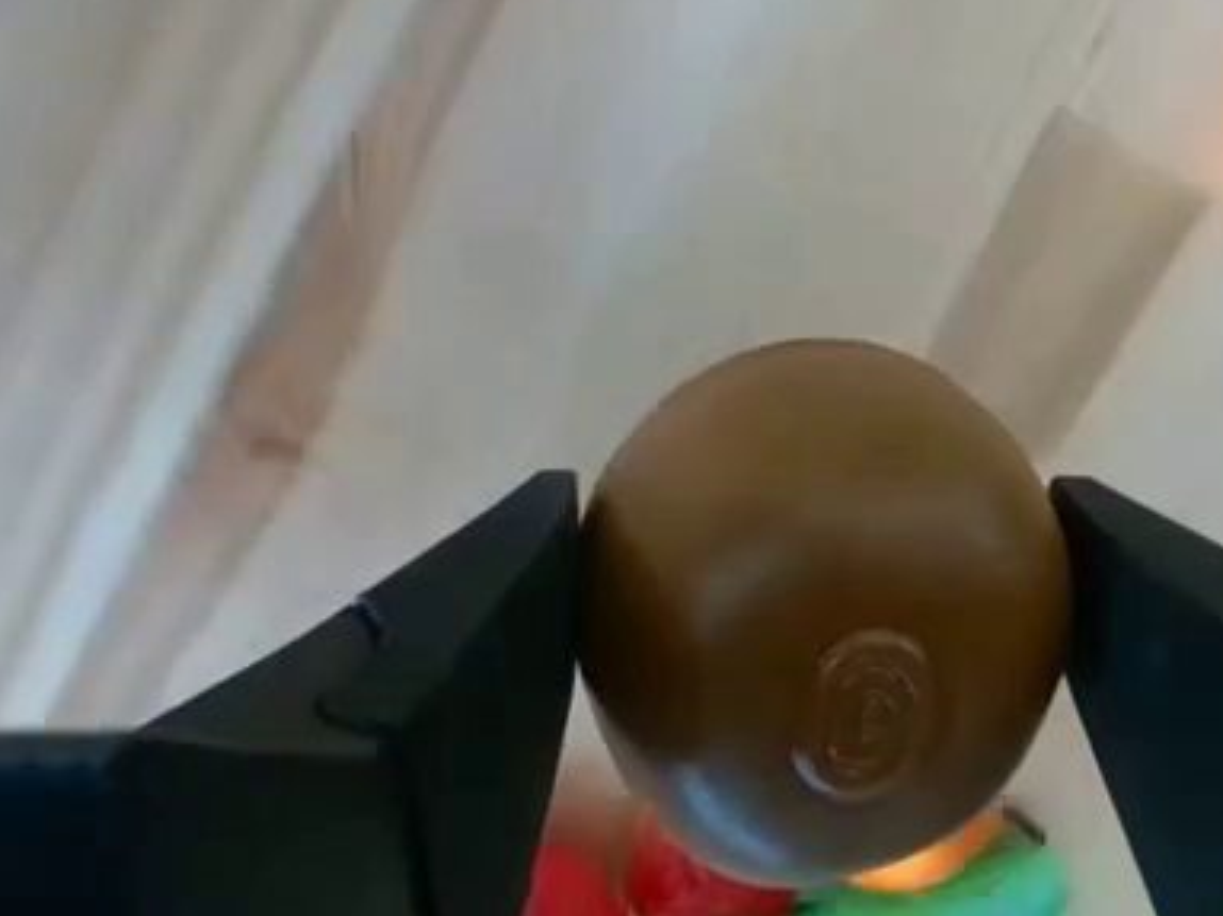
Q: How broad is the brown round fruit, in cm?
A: 4.4 cm
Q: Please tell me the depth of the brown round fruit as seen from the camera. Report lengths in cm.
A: 8.4 cm
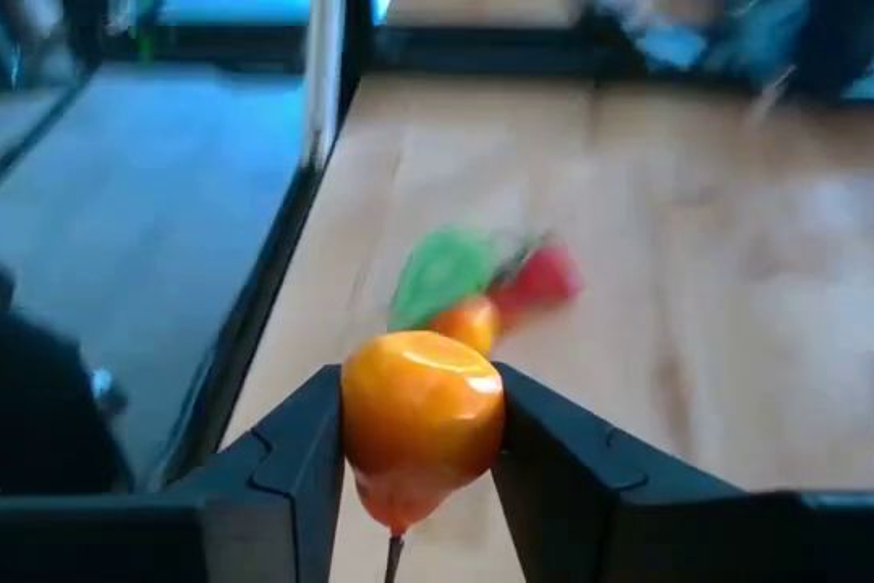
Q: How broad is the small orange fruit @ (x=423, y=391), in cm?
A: 3.0 cm
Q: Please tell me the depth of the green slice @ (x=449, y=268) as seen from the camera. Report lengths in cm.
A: 28.1 cm
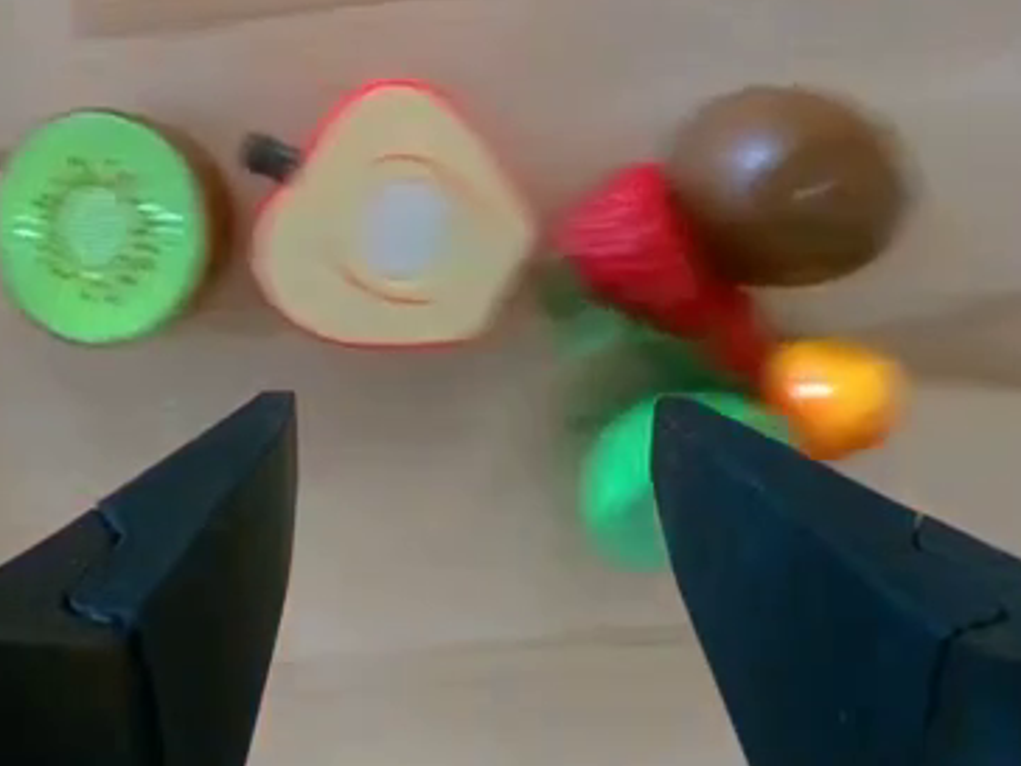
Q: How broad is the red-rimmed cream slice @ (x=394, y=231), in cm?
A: 5.3 cm
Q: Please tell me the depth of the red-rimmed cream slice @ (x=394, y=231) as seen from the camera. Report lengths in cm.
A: 19.0 cm
